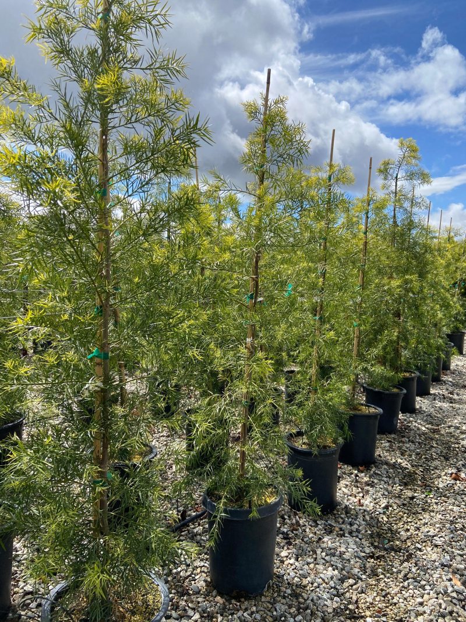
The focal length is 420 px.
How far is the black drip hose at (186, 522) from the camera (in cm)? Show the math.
Opposite edges: (171, 531), (206, 510)
True size ≈ 29.5 cm
Apparent size = sqrt((206 - 171)^2 + (531 - 510)^2) = 41 px
Distance from the camera = focal length * true size / apparent size = 420 * 29.5 / 41 = 302.2 cm
